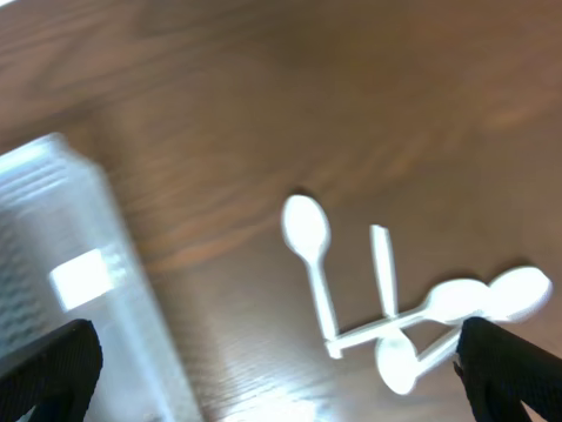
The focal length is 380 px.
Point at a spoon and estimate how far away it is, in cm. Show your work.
Location: (305, 223)
Endpoints: (300, 195), (324, 338)
Apparent span = √((324 - 300)² + (338 - 195)²) = 145 px
Real span ≈ 14.8 cm
Distance = focal length × real span / apparent span = 380 × 14.8 / 145 = 38.8 cm
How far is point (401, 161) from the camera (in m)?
0.398
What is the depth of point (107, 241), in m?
0.398
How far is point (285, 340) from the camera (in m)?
0.392
